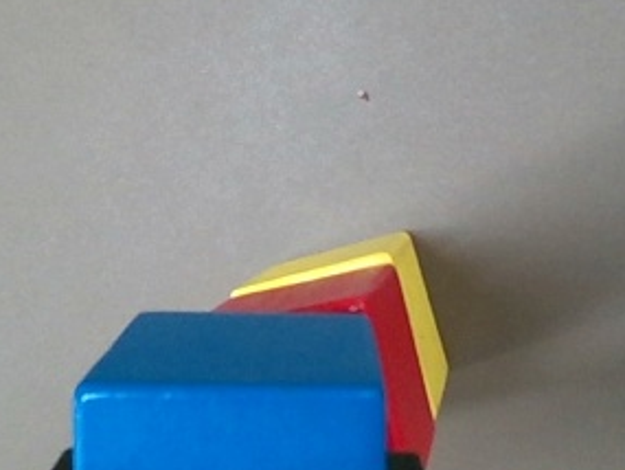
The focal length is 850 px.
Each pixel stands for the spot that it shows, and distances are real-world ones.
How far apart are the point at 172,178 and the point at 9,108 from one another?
0.067 meters

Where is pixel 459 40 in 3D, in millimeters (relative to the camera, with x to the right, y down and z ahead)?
(47, -62, 268)

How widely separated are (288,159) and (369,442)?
0.163 metres

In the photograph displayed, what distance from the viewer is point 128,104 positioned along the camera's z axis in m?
0.295

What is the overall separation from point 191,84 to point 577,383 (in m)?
0.161

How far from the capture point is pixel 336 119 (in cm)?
28.0

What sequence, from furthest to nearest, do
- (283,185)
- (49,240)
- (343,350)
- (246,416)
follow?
1. (49,240)
2. (283,185)
3. (343,350)
4. (246,416)

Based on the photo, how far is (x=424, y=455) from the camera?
0.216 m

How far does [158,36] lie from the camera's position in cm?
28.9

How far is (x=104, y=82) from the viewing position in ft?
0.970

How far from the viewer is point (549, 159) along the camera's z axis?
0.267 meters

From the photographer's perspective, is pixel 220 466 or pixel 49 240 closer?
pixel 220 466

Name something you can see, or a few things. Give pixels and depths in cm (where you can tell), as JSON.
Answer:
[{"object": "red cube", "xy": [404, 367], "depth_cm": 21.7}, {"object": "yellow cube", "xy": [404, 275]}]

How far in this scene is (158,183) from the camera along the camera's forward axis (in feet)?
0.970

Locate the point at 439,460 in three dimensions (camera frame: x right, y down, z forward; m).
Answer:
(0.042, 0.075, 0.287)

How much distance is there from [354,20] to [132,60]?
0.079m

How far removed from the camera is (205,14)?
0.933 feet

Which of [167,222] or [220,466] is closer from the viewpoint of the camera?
[220,466]
